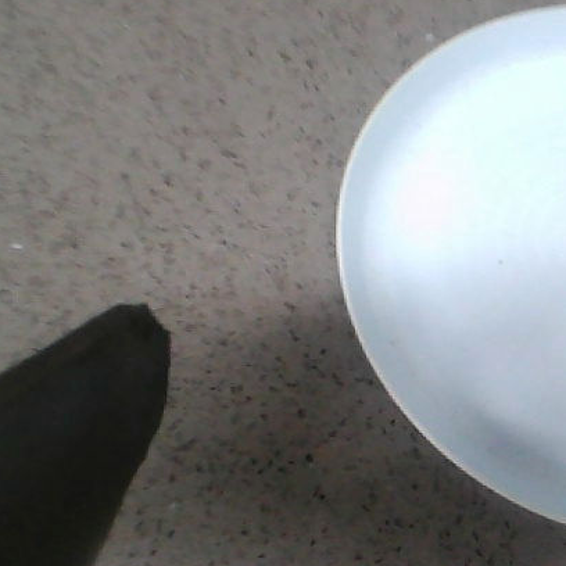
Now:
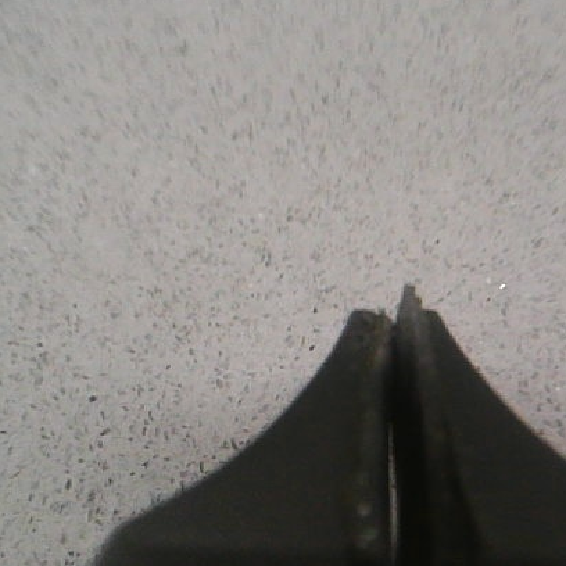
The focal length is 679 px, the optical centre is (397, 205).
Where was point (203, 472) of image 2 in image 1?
out of view
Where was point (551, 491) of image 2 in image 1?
on the gripper
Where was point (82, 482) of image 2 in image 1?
out of view
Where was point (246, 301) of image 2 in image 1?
hidden
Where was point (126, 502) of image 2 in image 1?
out of view
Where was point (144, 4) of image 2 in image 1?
out of view
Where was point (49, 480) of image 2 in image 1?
out of view
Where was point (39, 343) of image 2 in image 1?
out of view
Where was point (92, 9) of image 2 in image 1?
out of view
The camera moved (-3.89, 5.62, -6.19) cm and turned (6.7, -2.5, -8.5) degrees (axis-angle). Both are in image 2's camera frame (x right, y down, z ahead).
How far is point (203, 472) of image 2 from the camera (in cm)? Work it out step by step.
In image 1: out of view, so can't triangulate
Depth ≈ 22.7 cm
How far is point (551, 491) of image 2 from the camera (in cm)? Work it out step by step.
In image 1: it moves with the camera, so can't triangulate
Depth ≈ 6.8 cm
